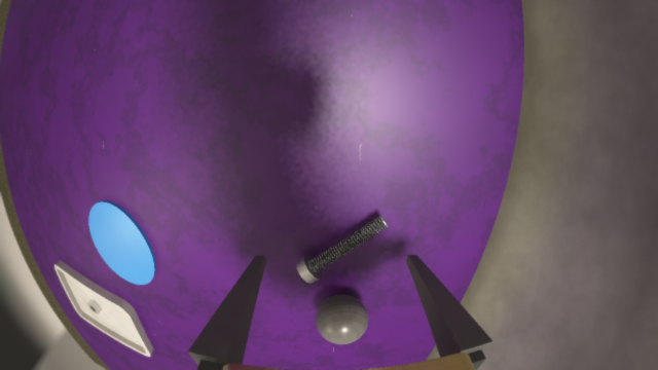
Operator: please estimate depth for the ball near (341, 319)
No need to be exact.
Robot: 15 centimetres
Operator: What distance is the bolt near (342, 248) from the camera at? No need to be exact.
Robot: 15 centimetres
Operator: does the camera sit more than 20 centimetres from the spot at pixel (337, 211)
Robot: No
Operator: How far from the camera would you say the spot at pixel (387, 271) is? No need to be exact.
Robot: 17 centimetres
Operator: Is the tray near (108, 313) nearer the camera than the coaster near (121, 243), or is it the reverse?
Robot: The coaster
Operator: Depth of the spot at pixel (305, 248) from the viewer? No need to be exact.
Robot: 16 centimetres
